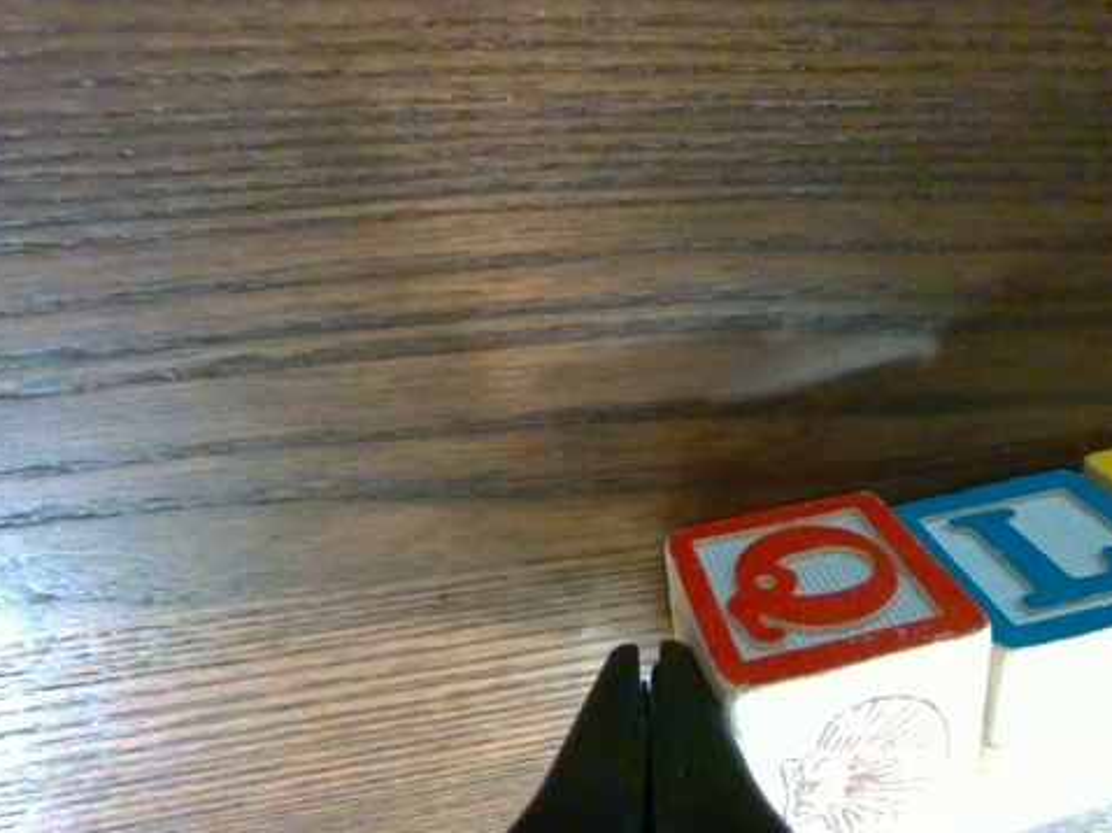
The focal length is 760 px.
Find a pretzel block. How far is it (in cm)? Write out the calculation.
Location: (834, 631)
Edge pixels: (720, 697), (989, 643)
Size in the image = √((989 − 720)² + (697 − 643)²) = 274 px
Real size ≈ 3.0 cm
Depth = focal length × real size / size in the image = 760 × 3.0 / 274 = 8.3 cm
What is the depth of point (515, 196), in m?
0.081
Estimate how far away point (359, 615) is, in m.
0.096
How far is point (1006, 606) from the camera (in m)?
0.087
